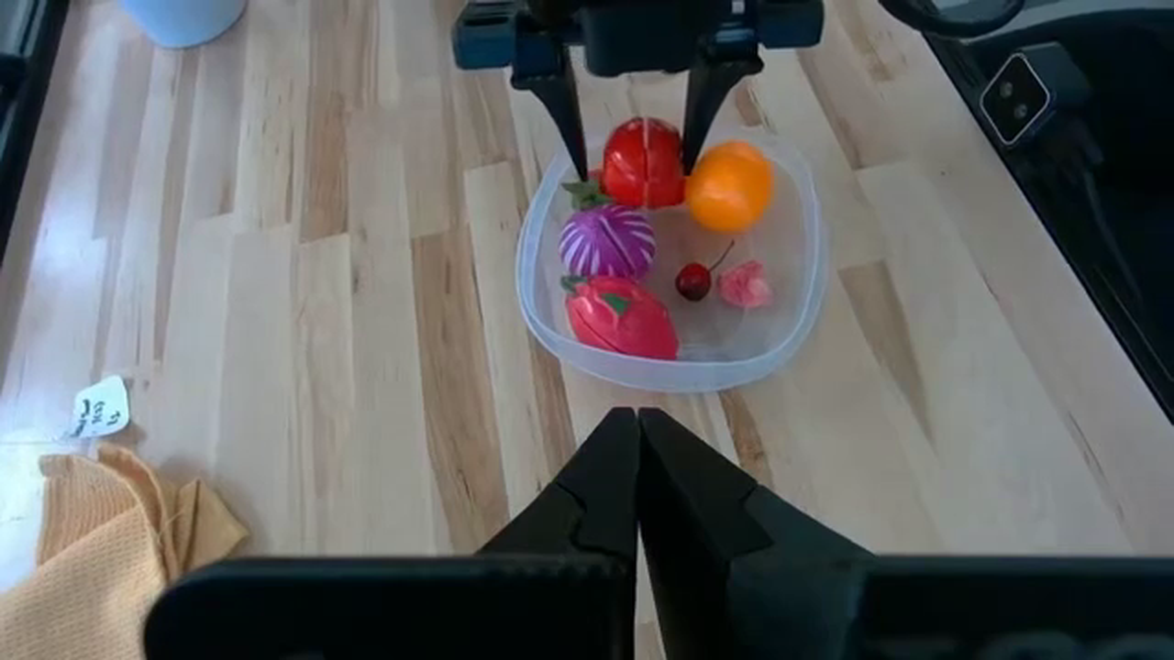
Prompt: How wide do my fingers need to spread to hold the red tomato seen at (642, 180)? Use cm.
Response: 4.7 centimeters

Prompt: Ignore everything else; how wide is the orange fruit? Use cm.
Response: 5.0 centimeters

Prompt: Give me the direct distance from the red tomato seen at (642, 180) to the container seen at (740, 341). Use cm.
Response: 11.3 centimeters

